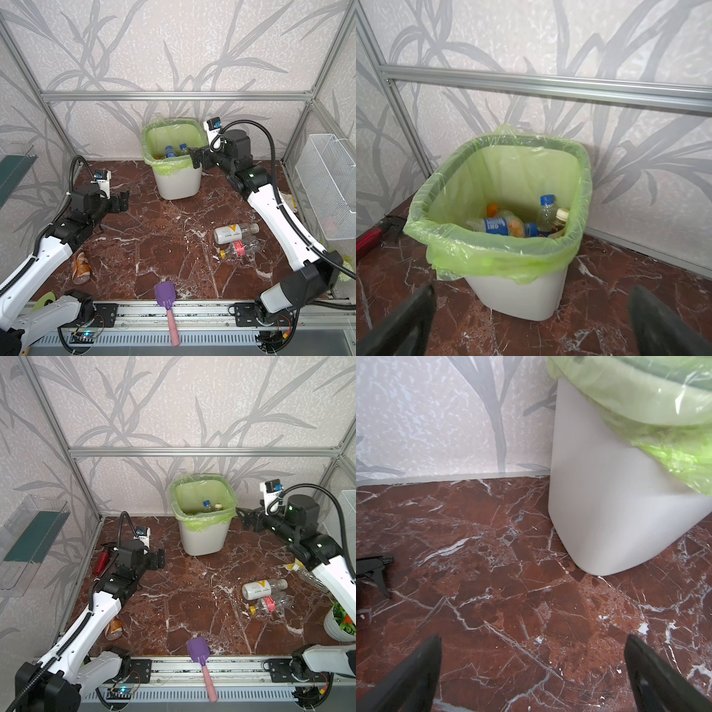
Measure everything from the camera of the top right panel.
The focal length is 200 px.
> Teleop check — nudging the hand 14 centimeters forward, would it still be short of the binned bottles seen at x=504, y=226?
Yes
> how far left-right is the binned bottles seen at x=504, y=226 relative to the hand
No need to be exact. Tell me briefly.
Just about 5 centimeters left.
